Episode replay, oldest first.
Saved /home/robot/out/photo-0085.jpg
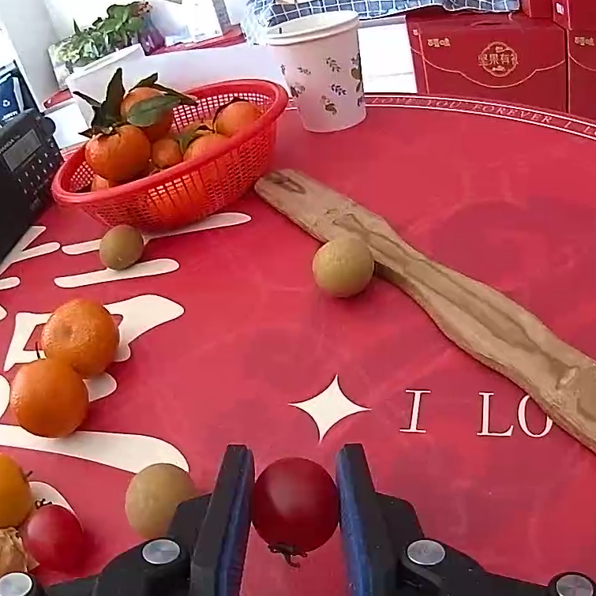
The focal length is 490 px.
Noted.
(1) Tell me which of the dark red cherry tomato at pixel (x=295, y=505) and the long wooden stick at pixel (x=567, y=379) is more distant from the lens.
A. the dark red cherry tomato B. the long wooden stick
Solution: B.
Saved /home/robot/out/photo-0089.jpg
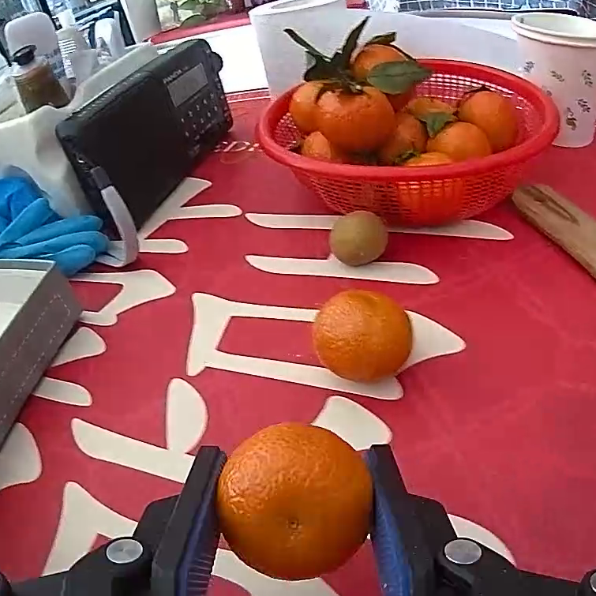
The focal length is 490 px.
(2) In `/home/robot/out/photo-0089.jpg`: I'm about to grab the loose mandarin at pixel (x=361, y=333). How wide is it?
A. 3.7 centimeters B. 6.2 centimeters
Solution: A.
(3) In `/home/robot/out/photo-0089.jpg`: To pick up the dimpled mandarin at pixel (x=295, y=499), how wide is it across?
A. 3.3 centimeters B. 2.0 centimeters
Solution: A.
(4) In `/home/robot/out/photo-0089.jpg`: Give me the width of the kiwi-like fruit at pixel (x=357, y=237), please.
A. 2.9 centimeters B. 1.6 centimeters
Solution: A.
